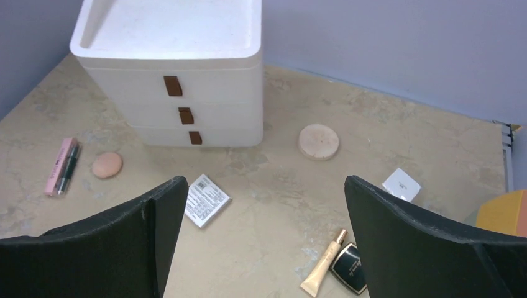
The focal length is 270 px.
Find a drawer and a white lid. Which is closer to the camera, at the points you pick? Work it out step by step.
Drawer: at (233, 115), depth ≈ 48.7 cm
White lid: at (127, 29), depth ≈ 40.9 cm
Compare the depths: 40.9 < 48.7
Closer to the camera: white lid
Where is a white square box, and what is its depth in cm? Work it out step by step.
Location: (143, 40)
Opposite edges: (89, 73), (262, 73)
Apparent size = 262 - 89 = 173 px
True size ≈ 25.9 cm
Depth = focal length · true size / apparent size = 270 · 25.9 / 173 = 40.4 cm
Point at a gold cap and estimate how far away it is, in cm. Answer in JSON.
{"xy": [341, 237], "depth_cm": 48.9}
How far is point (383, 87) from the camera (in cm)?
66.3
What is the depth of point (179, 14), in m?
0.425
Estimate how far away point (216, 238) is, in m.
0.498
